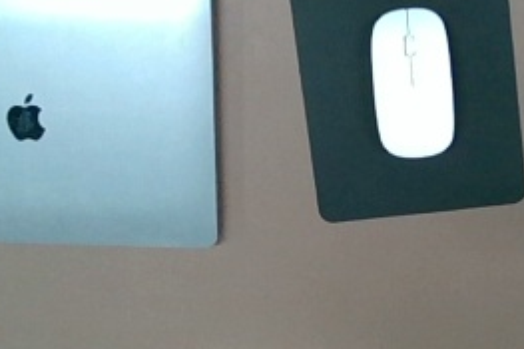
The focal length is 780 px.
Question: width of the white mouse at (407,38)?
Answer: Approx. 0.058 m.

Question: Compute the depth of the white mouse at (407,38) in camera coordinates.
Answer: Approx. 0.572 m.

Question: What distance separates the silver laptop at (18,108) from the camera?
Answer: Approx. 0.607 m.

